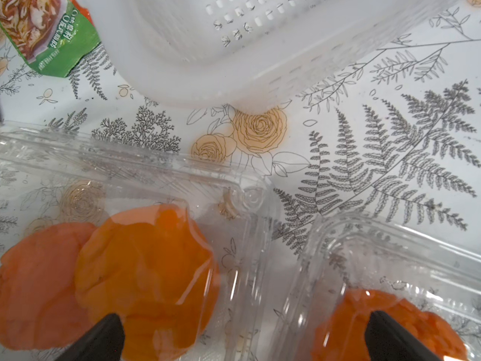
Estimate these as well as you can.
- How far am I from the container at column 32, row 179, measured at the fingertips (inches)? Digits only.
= 8.3
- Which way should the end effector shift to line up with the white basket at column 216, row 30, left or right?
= left
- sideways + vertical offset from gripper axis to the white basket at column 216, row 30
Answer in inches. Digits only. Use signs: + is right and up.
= (-0.8, 3.8)
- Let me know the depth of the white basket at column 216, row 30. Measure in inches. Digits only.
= 7.8
